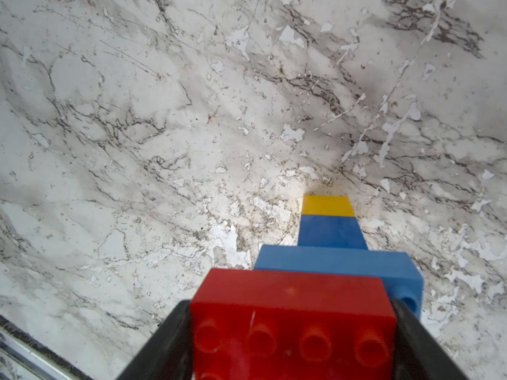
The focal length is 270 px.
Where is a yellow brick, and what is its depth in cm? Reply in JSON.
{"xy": [318, 206], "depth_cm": 17.9}
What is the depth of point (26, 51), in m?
0.202
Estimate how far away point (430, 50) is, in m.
0.173
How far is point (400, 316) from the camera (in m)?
0.081
